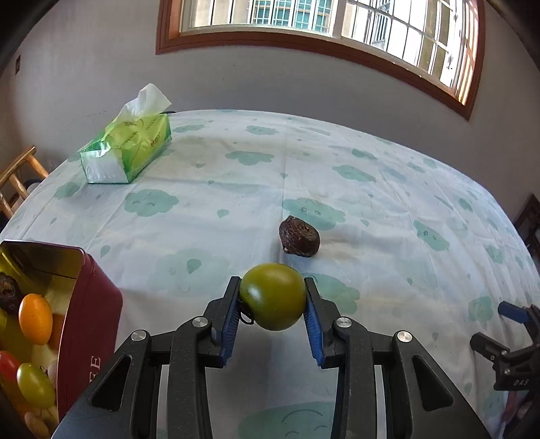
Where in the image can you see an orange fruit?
(35, 319)

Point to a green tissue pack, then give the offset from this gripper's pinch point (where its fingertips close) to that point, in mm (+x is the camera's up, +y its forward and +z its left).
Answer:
[132, 148], offset (134, 70, 171)

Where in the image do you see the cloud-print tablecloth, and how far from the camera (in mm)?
(387, 202), 245 mm

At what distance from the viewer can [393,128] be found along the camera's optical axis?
0.730 m

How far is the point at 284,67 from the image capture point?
24.58 inches

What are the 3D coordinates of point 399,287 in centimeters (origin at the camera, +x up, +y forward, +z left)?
(-5.2, 15.4, -11.4)

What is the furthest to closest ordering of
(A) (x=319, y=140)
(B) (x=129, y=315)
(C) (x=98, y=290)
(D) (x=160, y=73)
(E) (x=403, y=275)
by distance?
1. (D) (x=160, y=73)
2. (A) (x=319, y=140)
3. (E) (x=403, y=275)
4. (B) (x=129, y=315)
5. (C) (x=98, y=290)

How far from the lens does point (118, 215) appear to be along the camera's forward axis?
0.579 ft

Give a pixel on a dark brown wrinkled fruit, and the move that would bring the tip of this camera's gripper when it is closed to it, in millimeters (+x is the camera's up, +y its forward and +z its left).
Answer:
(300, 237), offset (29, 23, -22)

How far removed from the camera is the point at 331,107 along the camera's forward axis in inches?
28.28

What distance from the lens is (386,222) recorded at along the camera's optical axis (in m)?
0.215

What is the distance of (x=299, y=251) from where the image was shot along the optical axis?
15.6 centimetres

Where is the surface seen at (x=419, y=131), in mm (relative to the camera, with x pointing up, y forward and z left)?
(455, 709, -695)

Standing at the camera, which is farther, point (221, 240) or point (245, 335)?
point (221, 240)

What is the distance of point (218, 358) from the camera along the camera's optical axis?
0.064m

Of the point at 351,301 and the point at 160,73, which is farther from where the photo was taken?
the point at 160,73

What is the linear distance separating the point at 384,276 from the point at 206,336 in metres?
0.155

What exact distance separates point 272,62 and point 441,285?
855 mm

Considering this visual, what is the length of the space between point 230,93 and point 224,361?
896 mm

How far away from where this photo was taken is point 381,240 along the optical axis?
0.632 feet

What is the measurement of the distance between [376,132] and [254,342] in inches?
36.90

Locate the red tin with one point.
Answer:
[87,324]

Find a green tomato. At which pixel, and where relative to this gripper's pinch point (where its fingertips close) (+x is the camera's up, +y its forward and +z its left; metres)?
[272, 296], offset (0.002, -0.035, -0.001)
